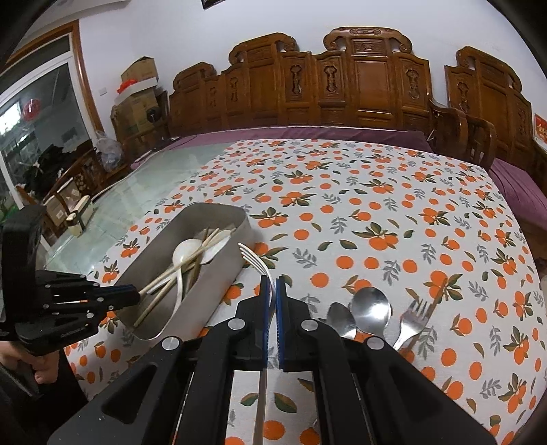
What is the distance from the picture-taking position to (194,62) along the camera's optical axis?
1273 mm

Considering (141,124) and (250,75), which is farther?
(141,124)

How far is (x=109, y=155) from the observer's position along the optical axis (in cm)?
139.2

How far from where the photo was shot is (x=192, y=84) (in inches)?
54.60

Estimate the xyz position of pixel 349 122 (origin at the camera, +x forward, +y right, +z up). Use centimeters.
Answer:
(102.9, 43.8, 61.6)

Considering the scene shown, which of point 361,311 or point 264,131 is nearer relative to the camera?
point 361,311

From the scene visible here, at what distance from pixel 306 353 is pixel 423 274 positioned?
0.727ft

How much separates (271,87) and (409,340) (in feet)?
4.73

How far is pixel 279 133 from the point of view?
1070mm

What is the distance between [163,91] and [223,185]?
199.6 centimetres

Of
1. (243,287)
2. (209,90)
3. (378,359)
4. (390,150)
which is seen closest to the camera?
(378,359)

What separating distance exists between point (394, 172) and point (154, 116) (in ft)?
6.13

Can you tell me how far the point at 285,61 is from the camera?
1.01 m

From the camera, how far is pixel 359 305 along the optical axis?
0.19 meters

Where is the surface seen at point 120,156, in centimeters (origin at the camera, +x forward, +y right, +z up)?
(146.2, -138.4, 68.2)

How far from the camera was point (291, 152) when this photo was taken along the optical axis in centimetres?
54.5

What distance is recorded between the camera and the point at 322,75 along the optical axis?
96.6 centimetres

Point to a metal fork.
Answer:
[255,259]
